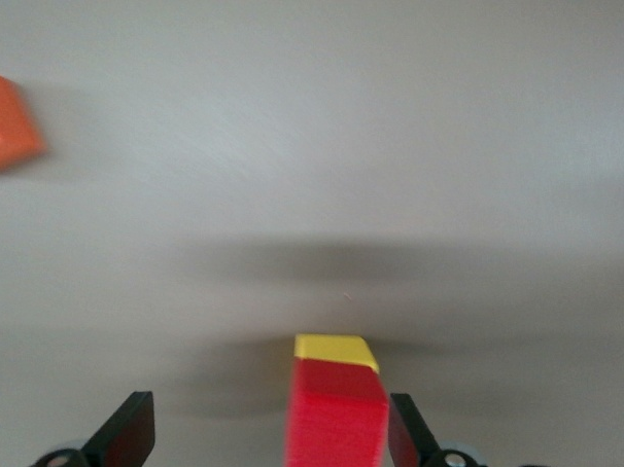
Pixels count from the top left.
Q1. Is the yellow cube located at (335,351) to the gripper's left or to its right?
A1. right

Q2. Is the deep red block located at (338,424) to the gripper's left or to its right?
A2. right

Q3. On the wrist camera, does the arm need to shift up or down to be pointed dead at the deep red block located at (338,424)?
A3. down

